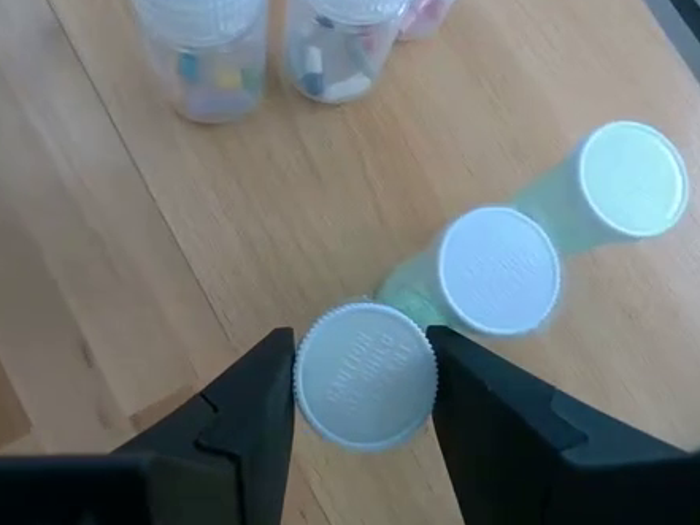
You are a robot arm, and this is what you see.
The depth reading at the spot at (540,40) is 7.5 in.
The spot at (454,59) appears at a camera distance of 7.2 in.
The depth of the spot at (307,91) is 6.5 in.
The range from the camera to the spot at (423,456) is 6.2 in.
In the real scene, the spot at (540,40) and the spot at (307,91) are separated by 3.6 in, point to point.
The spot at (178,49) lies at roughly 4.9 in from the camera.
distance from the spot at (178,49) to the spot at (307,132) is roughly 2.1 in
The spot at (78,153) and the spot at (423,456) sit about 10.3 in from each other.
